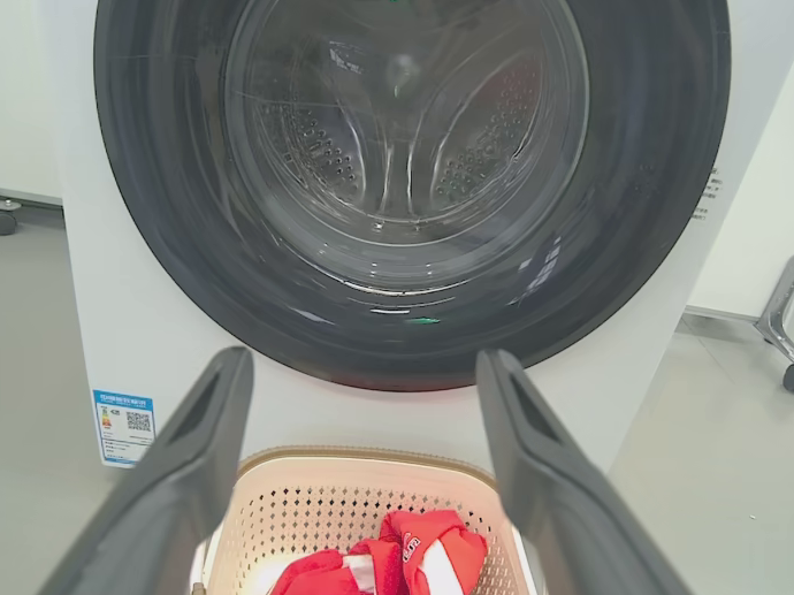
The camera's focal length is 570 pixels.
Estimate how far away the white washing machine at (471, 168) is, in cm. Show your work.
Physical span ≈ 59.6 cm
Edges: (62, 168), (743, 168)
Span in pixels = 743 - 62 = 681 px
Distance from the camera = focal length * physical span / span in pixels = 570 * 59.6 / 681 = 49.9 cm
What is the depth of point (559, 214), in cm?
48.6
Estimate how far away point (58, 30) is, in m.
0.457
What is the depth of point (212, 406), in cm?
9.3
